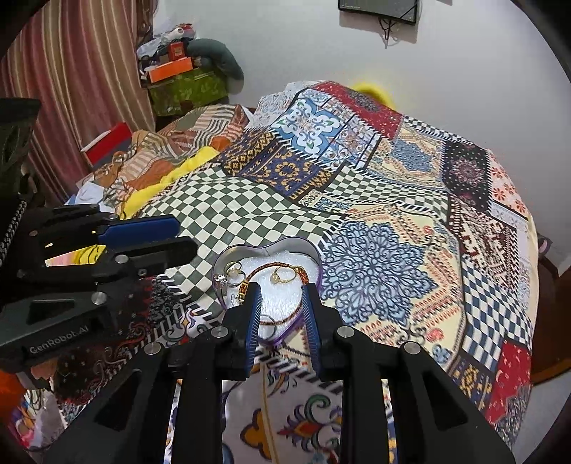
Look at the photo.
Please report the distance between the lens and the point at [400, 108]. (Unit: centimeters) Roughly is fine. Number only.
94
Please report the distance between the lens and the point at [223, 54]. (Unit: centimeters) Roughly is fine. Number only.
104
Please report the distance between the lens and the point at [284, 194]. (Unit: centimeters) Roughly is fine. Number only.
32
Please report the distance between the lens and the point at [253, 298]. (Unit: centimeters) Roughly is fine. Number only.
11
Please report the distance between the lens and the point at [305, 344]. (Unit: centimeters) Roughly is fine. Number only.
18
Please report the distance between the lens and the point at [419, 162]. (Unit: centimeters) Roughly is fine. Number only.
43
